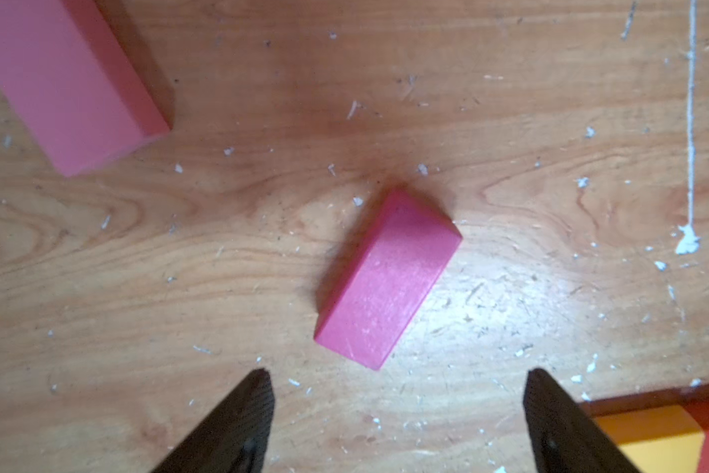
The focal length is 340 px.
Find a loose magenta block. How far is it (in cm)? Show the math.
Position in the image: (387, 279)
Endpoints: (340, 354), (430, 208)
Size in the image = √((430 - 340)² + (354 - 208)²) = 172 px
Actual size ≈ 6.2 cm
Depth = focal length × actual size / size in the image = 340 × 6.2 / 172 = 12.3 cm
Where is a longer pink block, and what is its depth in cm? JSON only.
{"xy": [41, 40], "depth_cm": 9.4}
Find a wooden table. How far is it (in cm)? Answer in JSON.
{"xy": [509, 60], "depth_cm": 11.9}
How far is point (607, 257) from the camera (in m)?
0.143
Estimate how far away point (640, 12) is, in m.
0.119
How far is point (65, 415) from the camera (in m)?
0.139
